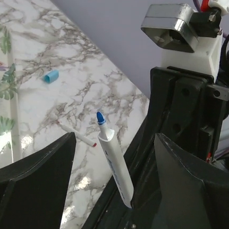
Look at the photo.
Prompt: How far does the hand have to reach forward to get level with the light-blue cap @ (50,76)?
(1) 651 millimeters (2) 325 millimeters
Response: 2

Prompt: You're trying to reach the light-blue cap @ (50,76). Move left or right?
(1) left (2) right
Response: 1

